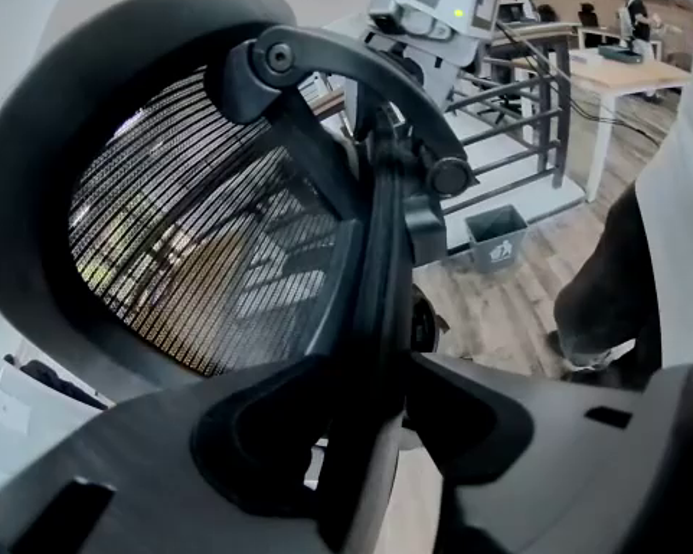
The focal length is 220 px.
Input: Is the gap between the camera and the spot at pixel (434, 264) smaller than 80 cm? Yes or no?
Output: no
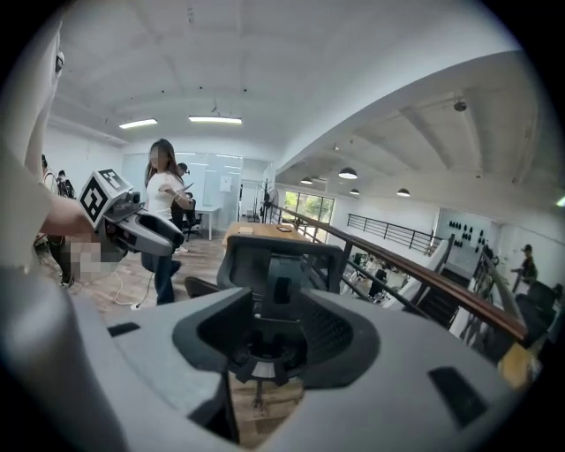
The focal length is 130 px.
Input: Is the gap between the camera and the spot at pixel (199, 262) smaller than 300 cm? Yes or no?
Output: yes
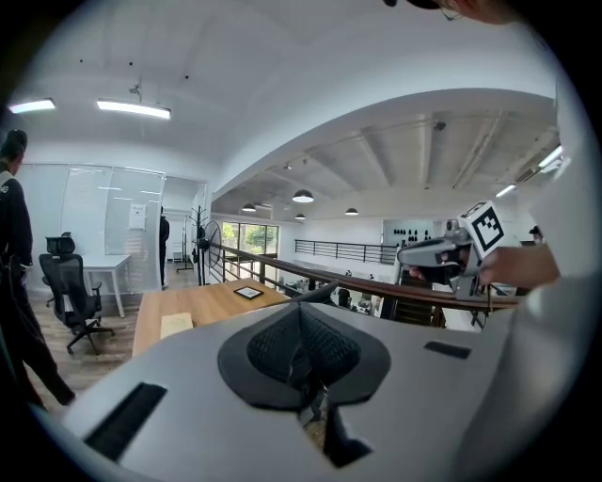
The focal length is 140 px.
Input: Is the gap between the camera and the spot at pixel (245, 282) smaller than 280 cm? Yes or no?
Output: yes
